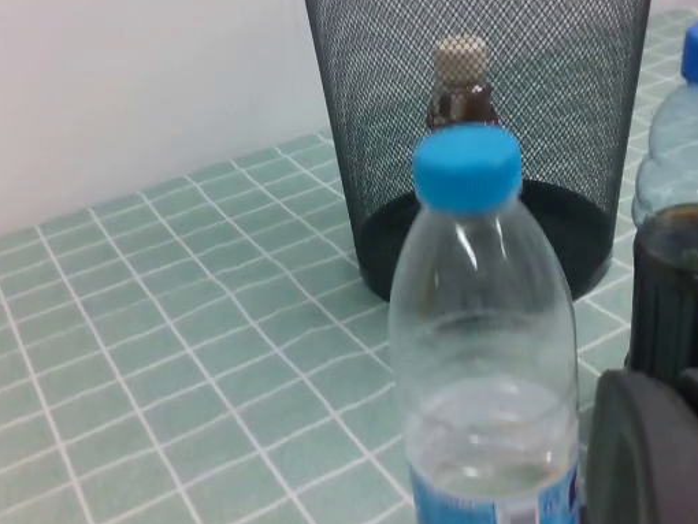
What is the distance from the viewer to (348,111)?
52.6cm

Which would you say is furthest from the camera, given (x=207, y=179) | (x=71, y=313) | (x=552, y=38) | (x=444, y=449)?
(x=207, y=179)

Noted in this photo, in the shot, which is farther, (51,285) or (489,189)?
(51,285)

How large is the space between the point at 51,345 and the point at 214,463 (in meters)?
0.19

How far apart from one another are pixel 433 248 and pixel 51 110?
0.55 metres

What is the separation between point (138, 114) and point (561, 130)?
414 mm

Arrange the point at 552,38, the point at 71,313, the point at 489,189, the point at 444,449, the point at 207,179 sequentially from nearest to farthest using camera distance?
the point at 489,189
the point at 444,449
the point at 552,38
the point at 71,313
the point at 207,179

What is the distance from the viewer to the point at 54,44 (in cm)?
69.2

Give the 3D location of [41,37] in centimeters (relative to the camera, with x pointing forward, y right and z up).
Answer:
(68.4, -25.4, 18.6)

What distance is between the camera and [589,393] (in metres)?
0.47

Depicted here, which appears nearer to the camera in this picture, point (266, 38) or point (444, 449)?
point (444, 449)

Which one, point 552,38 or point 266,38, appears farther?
point 266,38

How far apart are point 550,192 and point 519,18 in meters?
0.11

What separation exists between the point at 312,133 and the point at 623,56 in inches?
16.52

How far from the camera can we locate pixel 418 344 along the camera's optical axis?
0.28 m

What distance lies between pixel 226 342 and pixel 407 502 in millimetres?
191

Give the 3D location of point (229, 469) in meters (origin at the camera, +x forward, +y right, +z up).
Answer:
(0.459, -0.066, -0.115)

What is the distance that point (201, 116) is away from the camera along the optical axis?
0.79 metres

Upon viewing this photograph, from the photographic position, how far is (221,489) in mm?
448

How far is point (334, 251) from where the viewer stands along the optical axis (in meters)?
0.65

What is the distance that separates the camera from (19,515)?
451 mm

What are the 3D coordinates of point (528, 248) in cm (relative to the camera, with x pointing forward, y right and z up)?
(25.8, 5.6, 0.4)

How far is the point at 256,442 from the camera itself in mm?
474
